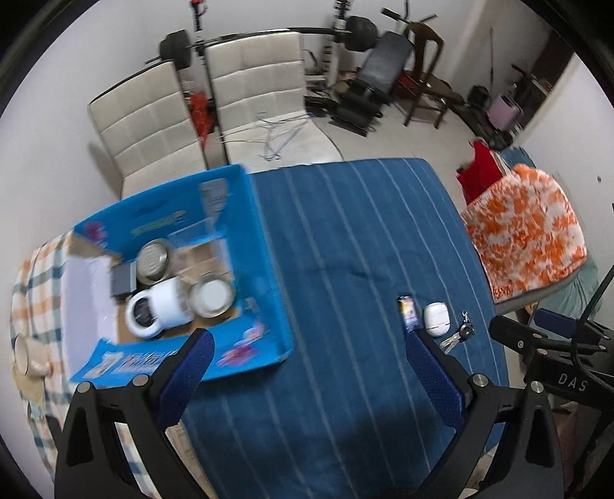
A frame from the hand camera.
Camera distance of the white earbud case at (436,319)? About 32.8 cm from the camera.
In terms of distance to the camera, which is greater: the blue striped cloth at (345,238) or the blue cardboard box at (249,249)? That would be the blue striped cloth.
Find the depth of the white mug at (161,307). About 26.0 cm from the camera.
